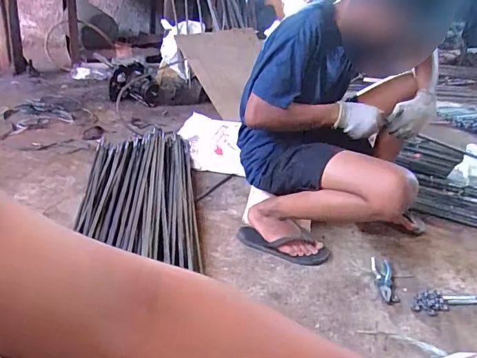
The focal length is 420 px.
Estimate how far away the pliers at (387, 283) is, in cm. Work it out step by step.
Edges: (379, 259), (390, 304)
Physical size parallel to the image plane ≈ 12.6 cm
Size in the image = √((390 − 379)² + (304 − 259)²) = 46 px
Depth = focal length × physical size ÷ size in the image = 420 × 12.6 ÷ 46 = 115.0 cm
